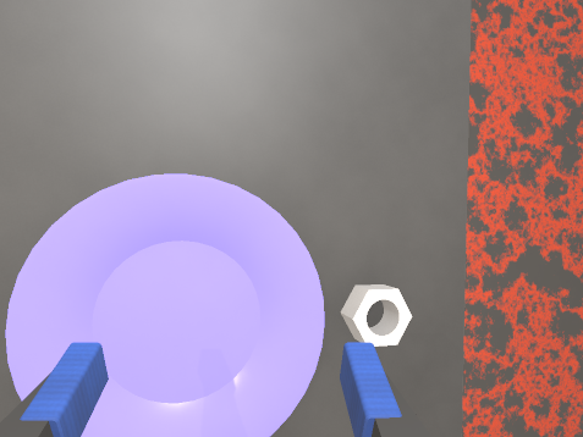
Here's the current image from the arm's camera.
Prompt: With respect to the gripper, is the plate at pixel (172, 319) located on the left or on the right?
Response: Left, as far as I can tell.

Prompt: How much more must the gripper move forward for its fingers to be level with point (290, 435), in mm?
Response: Around 58mm to go.

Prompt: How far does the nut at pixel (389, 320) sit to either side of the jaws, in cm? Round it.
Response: 9cm right, roughly.

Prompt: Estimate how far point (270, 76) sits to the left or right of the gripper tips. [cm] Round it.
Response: That's 2cm right.

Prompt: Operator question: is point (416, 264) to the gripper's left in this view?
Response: No

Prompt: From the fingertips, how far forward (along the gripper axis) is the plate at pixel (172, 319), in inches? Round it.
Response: The plate at pixel (172, 319): 3in.

